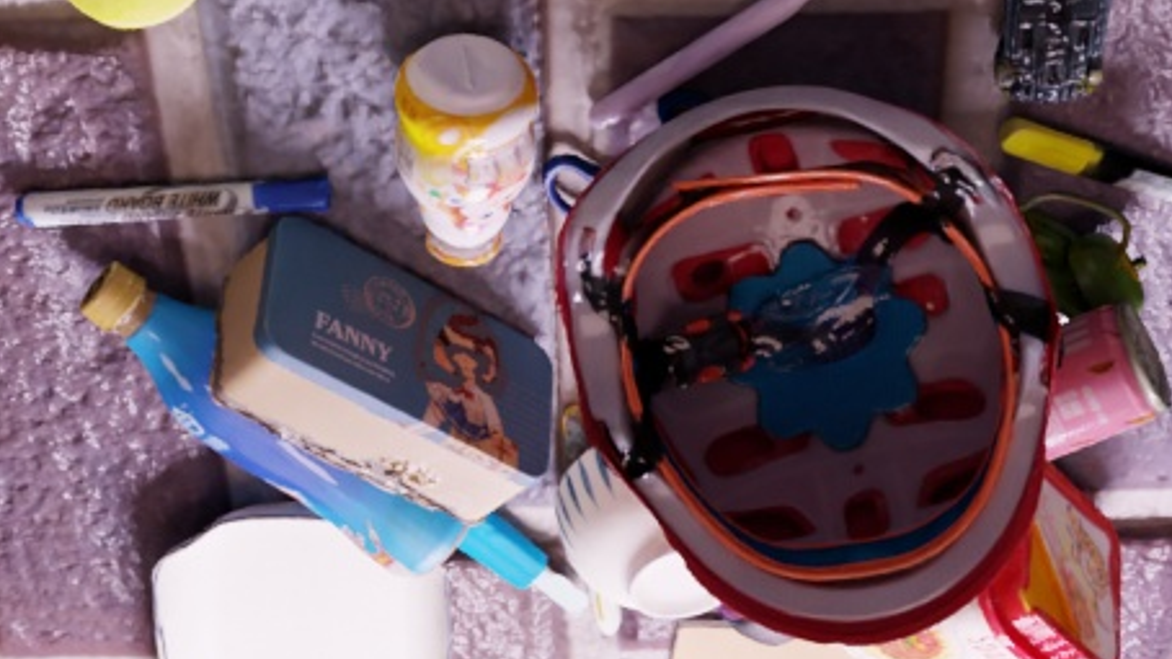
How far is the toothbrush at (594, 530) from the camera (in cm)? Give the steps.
Edge pixels: (586, 446), (616, 634)
Actual size across the line of sight ≈ 10.3 cm
Size in pixels = sqrt((616 - 586)^2 + (634 - 446)^2) = 190 px
Focal length ≈ 2370 px
Depth = focal length * actual size / size in pixels = 2370 * 10.3 / 190 = 128.5 cm
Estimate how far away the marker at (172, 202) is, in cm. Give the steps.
Edge pixels: (12, 212), (331, 192)
Actual size across the line of sight ≈ 15.0 cm
Size in pixels = sqrt((331 - 12)^2 + (212 - 192)^2) = 320 px
Depth = focal length * actual size / size in pixels = 2370 * 15.0 / 320 = 111.1 cm
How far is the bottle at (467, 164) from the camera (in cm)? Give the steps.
Edge pixels: (467, 33), (467, 267)
Actual size across the line of sight ≈ 10.5 cm
Size in pixels = 267 - 33 = 234 px
Depth = focal length * actual size / size in pixels = 2370 * 10.5 / 234 = 106.3 cm
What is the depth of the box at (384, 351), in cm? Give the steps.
Edge pixels: (225, 288), (551, 464)
Actual size across the line of sight ≈ 17.8 cm
Size in pixels = sqrt((551 - 225)^2 + (464 - 288)^2) = 370 px
Depth = focal length * actual size / size in pixels = 2370 * 17.8 / 370 = 114.0 cm
